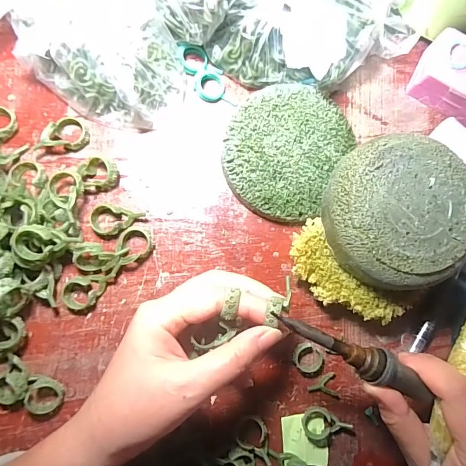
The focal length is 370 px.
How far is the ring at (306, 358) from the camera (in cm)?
29.2
